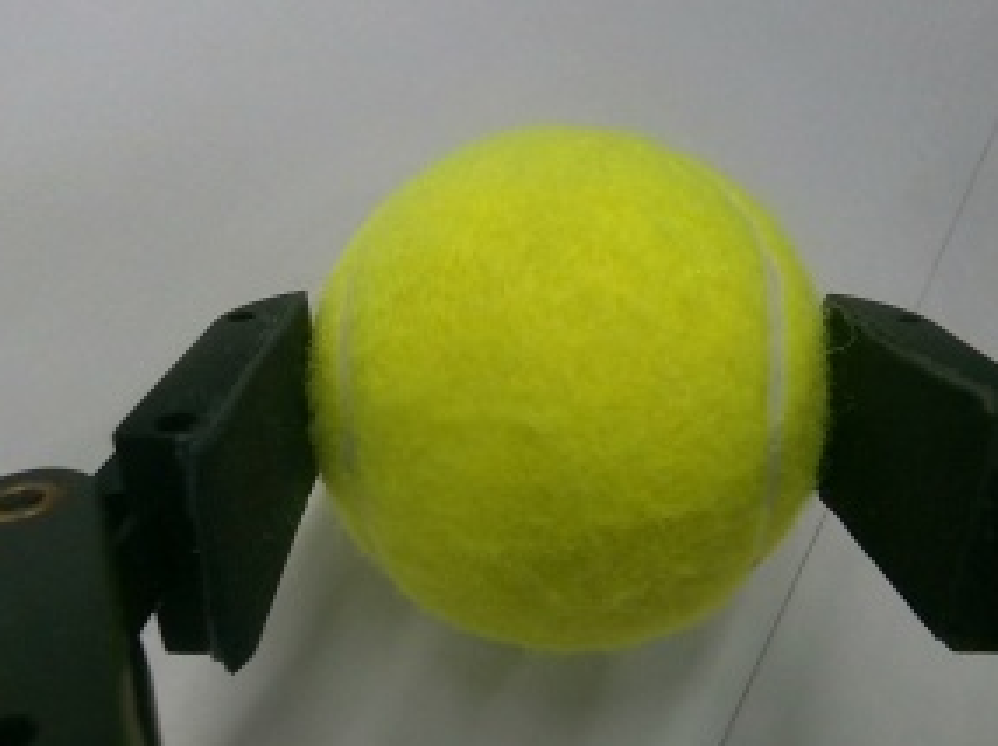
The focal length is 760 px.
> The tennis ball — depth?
Approx. 77 millimeters
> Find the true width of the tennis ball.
Approx. 62 millimeters
